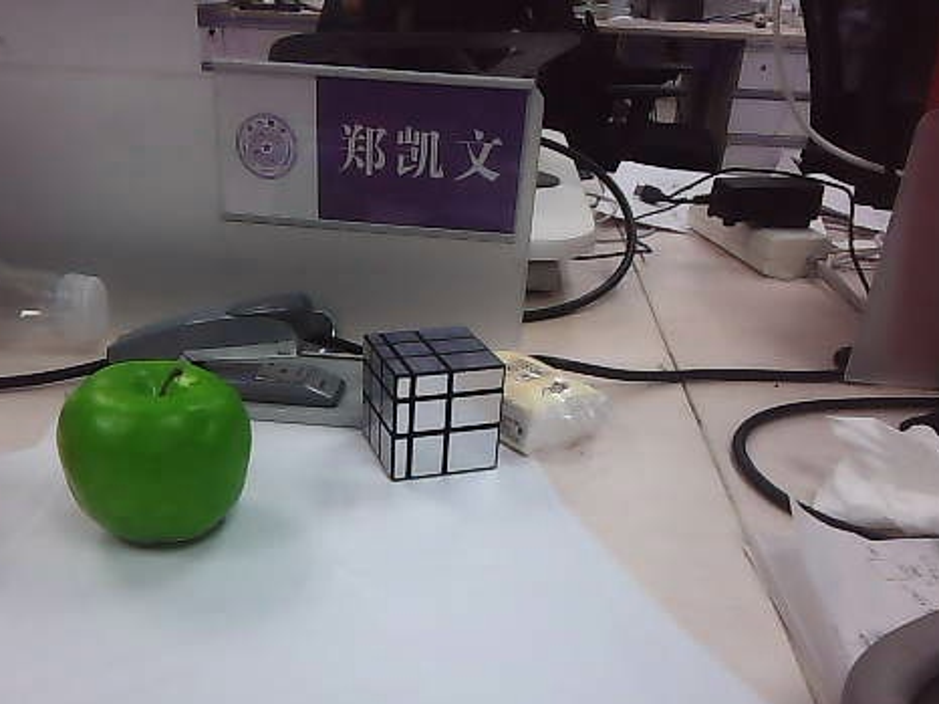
Prompt: Once the image is turned upside down by a half-turn rotation, is the green apple at x=152, y=432 on the right or left of the power strip at x=782, y=253?
Response: Right.

Prompt: A curtain drawn across the picture starting from the right side would cover which first, the power strip at x=782, y=253 or the green apple at x=152, y=432?
Response: The power strip.

